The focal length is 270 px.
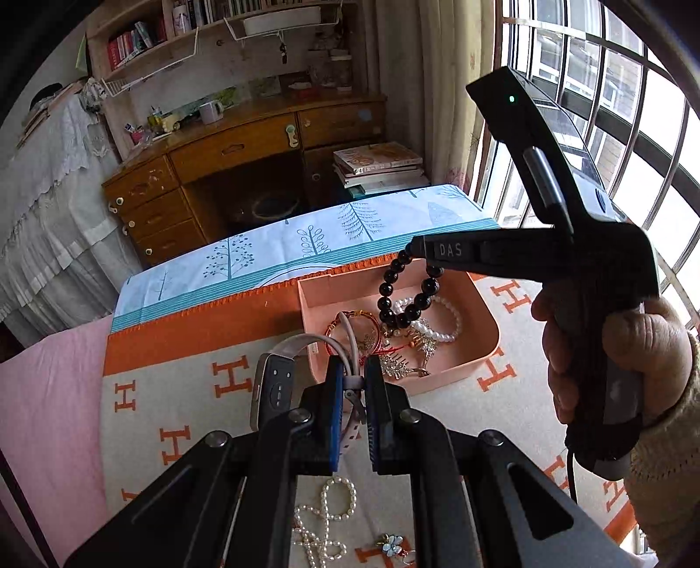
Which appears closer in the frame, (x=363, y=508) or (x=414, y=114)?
(x=363, y=508)

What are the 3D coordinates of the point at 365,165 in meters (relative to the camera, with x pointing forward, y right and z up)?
(0.734, 0.052, 0.389)

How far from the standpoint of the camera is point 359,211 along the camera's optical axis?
0.426 meters

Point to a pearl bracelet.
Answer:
[444,325]

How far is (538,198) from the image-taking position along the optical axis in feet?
0.280

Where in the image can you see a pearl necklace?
(324, 516)

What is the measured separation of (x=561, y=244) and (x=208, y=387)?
1.047 ft

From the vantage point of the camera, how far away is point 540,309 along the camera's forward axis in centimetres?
11.5

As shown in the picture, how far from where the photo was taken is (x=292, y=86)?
1032 millimetres

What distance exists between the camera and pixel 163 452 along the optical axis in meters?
0.206

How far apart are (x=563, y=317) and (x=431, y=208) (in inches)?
14.24

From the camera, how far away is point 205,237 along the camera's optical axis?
106.3 cm

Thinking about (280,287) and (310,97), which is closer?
(280,287)

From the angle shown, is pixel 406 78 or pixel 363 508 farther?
pixel 406 78

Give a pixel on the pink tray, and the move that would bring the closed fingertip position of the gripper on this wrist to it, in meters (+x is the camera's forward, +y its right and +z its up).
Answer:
(484, 323), offset (0.115, 0.137, 0.007)

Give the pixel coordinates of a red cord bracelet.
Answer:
(350, 319)

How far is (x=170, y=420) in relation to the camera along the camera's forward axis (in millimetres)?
229

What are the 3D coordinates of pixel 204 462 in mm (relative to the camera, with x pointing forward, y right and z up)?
(52, -37, -43)

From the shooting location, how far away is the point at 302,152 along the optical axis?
90.6 centimetres

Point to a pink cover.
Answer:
(48, 393)

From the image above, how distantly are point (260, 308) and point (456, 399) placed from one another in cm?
24.3

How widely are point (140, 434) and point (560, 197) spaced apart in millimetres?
409

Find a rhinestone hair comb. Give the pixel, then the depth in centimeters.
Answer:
(396, 367), 24.9 centimeters
